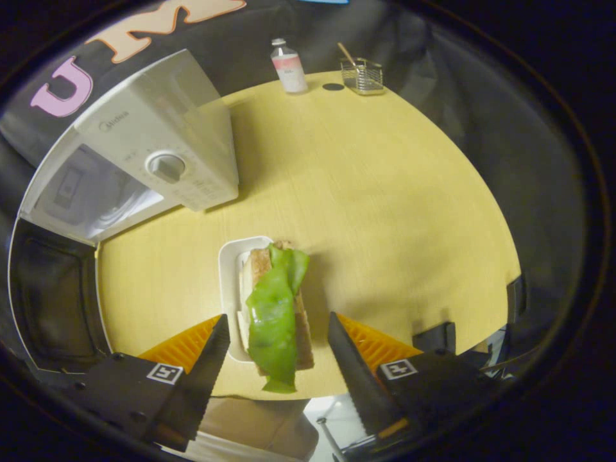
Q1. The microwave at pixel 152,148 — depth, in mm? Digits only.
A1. 153

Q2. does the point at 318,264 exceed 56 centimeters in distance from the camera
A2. no

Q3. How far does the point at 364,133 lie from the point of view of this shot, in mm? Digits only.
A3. 334

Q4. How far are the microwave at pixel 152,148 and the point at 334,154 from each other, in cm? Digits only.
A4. 26.8

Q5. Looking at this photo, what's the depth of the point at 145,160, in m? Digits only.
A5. 0.162

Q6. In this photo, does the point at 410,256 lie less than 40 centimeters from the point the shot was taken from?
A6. yes

